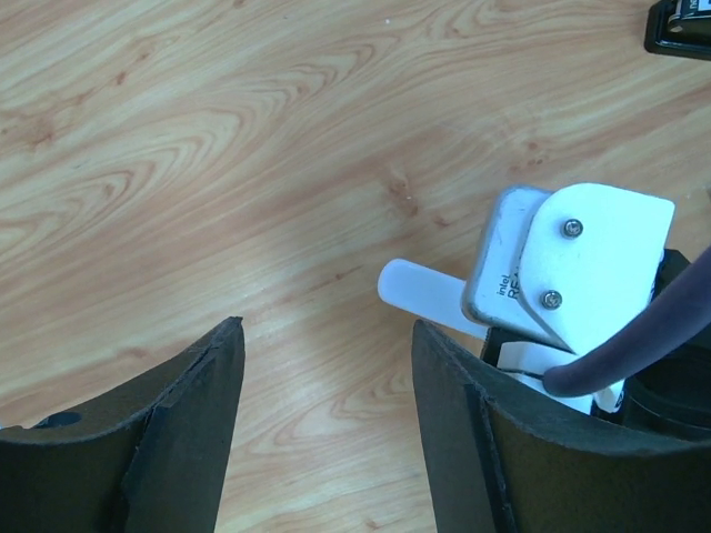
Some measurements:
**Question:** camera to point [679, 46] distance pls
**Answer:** 316 mm.

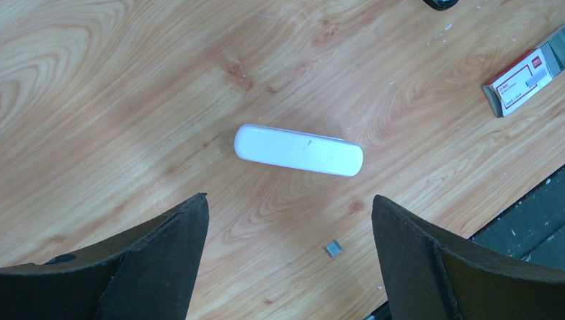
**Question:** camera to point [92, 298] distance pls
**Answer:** 63 mm.

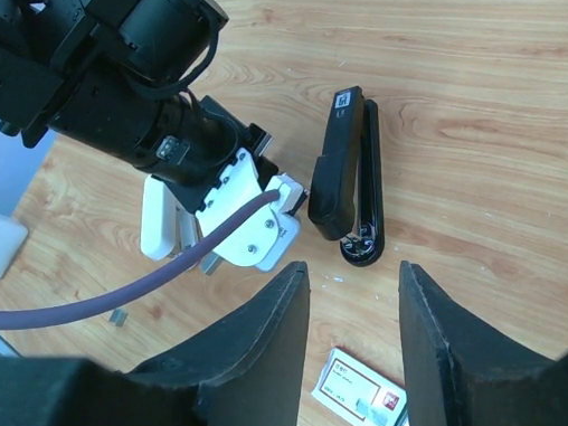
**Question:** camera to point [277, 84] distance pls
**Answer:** 513 mm.

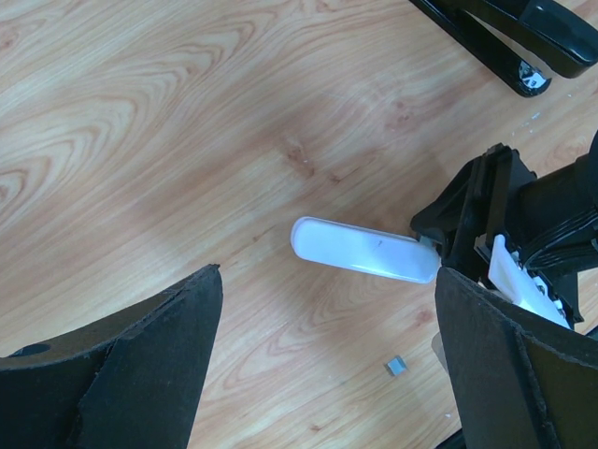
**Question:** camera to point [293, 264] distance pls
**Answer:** 318 mm.

